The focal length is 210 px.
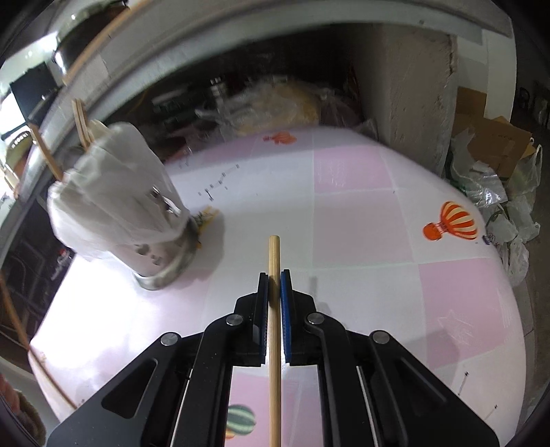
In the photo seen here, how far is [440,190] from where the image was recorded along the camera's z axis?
0.203 metres

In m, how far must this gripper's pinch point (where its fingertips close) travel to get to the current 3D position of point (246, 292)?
0.071

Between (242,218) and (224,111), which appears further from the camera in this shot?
(224,111)

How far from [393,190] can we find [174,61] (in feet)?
1.128

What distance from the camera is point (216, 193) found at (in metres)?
0.298

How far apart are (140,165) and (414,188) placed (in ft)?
0.953

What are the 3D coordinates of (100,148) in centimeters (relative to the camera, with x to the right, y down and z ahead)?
(-13.6, -6.2, 11.7)

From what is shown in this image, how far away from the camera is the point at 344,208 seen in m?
0.220

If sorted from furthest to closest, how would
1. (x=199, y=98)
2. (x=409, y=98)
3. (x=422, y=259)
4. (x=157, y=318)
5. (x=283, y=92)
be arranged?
(x=199, y=98) > (x=283, y=92) > (x=409, y=98) > (x=157, y=318) > (x=422, y=259)

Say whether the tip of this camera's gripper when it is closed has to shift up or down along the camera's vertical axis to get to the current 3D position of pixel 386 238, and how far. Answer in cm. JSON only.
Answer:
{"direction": "up", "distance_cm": 2.6}

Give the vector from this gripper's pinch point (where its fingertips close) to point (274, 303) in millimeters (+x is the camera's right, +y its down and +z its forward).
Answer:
(0, 6, -17)

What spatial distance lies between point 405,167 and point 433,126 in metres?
0.127

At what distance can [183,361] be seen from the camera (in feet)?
0.202

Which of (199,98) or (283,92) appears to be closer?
(283,92)

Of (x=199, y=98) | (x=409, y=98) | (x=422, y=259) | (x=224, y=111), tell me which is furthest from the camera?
(x=199, y=98)

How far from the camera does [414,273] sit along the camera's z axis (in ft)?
0.505

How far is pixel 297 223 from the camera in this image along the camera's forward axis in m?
0.224

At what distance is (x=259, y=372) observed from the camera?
0.465 feet

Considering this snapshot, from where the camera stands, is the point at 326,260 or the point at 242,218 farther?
the point at 242,218

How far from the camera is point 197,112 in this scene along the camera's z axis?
0.471 metres

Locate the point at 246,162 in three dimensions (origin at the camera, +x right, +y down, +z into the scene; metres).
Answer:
(-0.042, -0.104, 0.327)

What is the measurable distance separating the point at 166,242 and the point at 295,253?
5.47 inches

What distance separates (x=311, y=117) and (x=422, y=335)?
406 mm

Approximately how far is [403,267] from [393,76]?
0.260m

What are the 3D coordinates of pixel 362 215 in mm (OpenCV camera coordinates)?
(94, -13, 208)

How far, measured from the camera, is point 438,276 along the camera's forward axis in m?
0.144

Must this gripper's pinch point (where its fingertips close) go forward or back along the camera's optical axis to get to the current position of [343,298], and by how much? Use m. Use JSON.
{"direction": "forward", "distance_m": 0.034}
